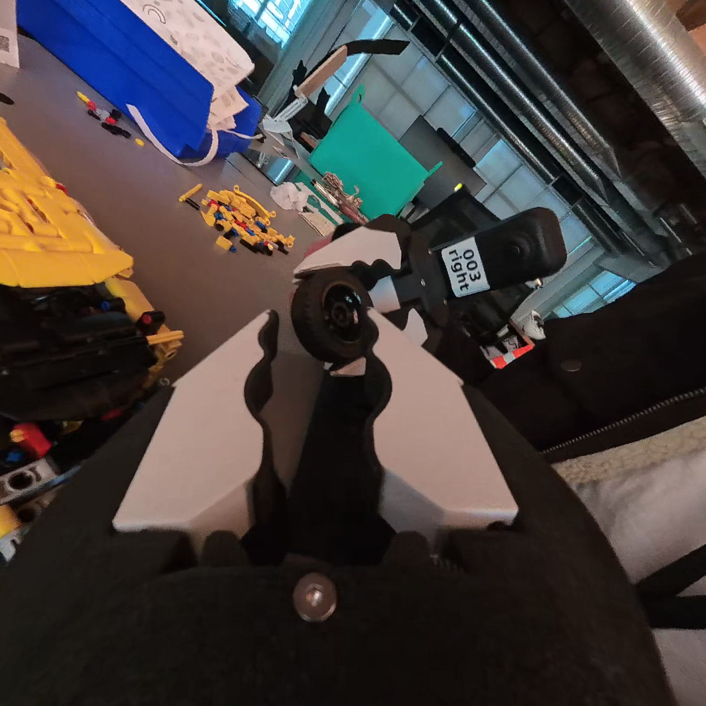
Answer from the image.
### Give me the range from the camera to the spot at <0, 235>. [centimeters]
It's 10.7 centimeters away.

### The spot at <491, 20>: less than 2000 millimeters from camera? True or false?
false

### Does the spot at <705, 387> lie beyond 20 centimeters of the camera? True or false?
true

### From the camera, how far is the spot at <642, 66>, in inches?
The depth is 115.9 inches.

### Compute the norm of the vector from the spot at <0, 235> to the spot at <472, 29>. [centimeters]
~673.1 centimeters

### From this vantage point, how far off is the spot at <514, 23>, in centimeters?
Roughly 433.5 centimeters.

